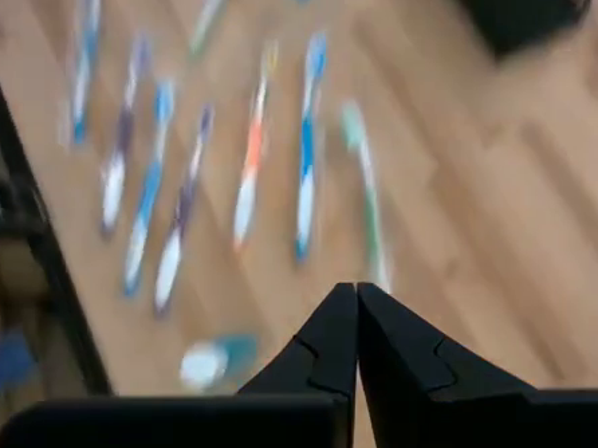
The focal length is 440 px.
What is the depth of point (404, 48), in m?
0.37
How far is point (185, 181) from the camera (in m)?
0.38
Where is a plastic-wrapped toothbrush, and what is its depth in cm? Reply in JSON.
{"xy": [115, 162], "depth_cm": 38.7}
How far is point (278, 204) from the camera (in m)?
0.36
